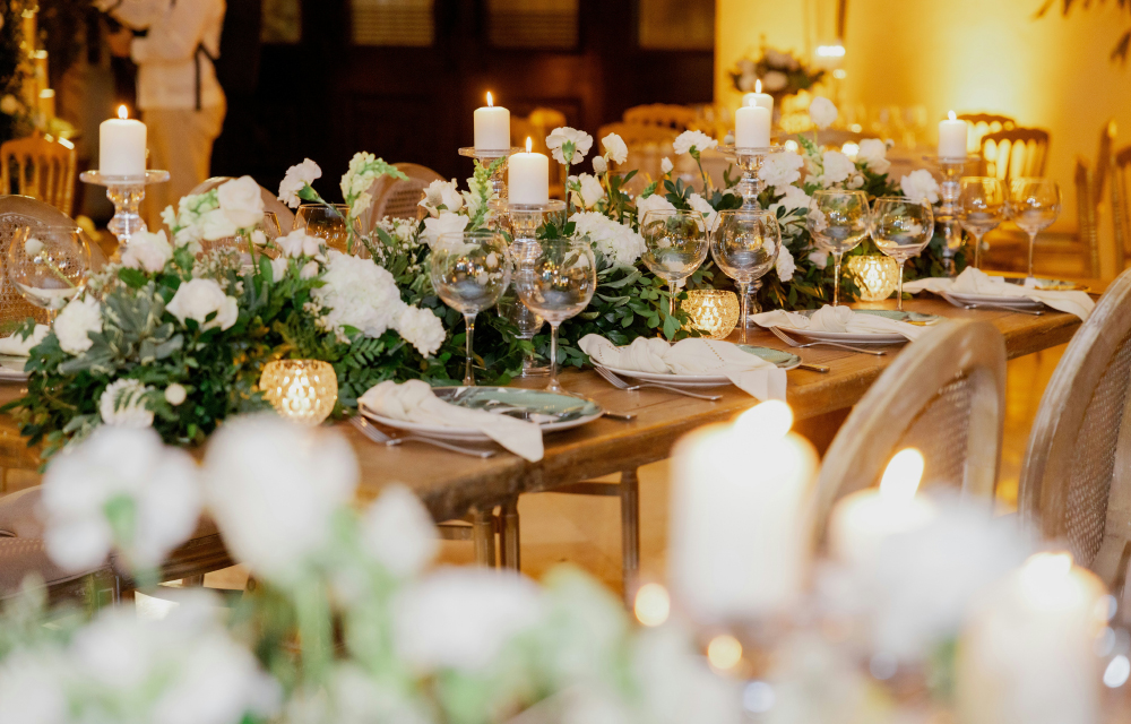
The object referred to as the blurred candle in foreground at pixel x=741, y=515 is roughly 0.4 ft long.
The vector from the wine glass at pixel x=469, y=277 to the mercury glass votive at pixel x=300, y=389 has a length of 0.8 ft.
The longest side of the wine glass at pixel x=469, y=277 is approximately 0.6 ft.
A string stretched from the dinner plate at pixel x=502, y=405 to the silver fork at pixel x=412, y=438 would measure 0.4 ft.
